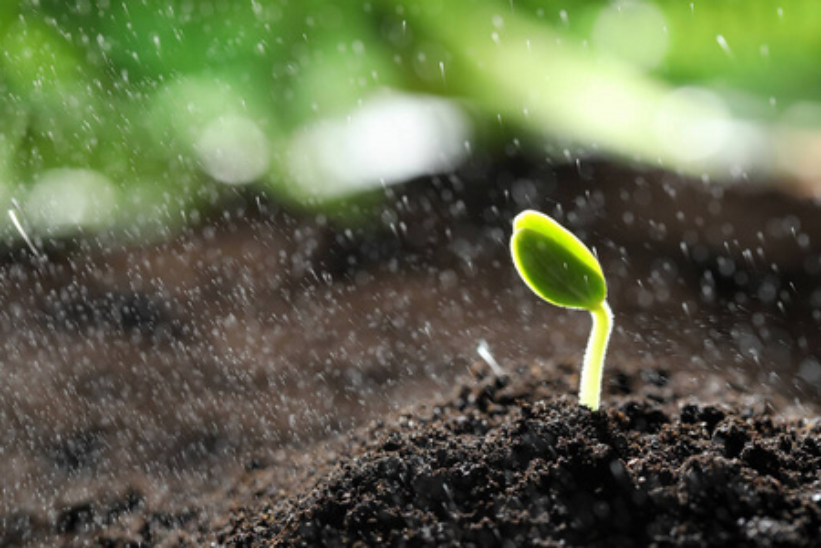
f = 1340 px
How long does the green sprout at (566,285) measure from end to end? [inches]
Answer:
1.6
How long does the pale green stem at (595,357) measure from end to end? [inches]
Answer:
0.8
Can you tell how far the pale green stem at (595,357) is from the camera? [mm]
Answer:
266
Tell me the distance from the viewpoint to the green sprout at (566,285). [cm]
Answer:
25.7
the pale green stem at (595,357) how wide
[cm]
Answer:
0.4
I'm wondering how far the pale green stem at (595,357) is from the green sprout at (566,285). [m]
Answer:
0.018
